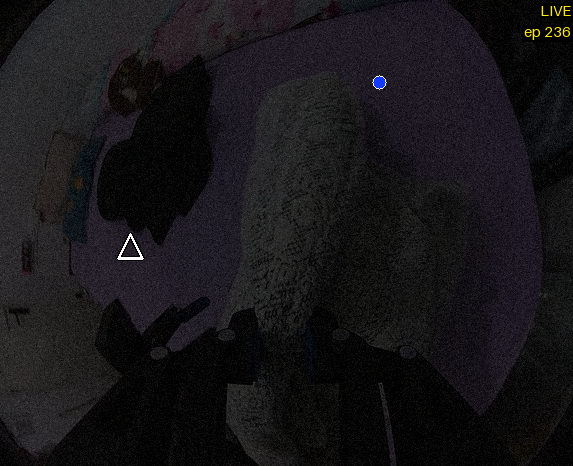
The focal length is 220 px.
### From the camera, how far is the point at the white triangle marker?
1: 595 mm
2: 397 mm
1

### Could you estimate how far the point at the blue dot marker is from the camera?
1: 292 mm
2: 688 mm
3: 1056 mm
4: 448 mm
1

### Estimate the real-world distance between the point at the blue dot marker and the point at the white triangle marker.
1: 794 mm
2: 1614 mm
1

